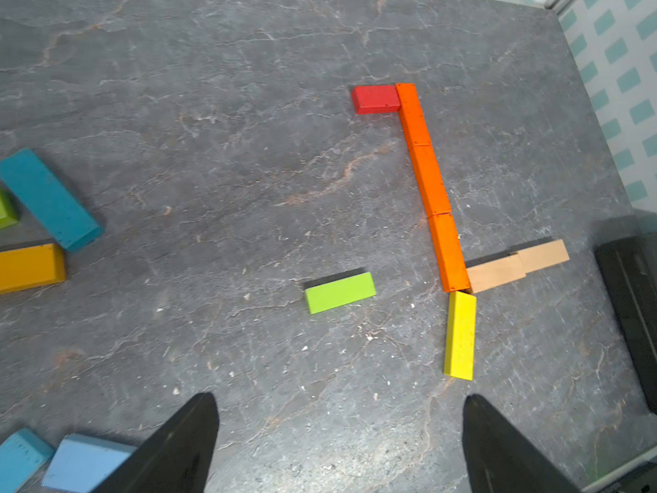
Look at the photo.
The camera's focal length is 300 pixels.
### How far from the camera would you say the point at (184, 124) is?
0.320 m

### How far is the point at (489, 27) from me, looking through this camera?
0.511 m

### How far from the camera would you say the point at (217, 201) is?
0.310 m

### Depth reading at the point at (43, 120)?
0.285 m

### For this image, determine the depth of the point at (237, 83).
0.349 m

### Estimate how far from the lens the point at (266, 239) is.
0.314 m

### Say the depth of the point at (519, 20).
0.544 m

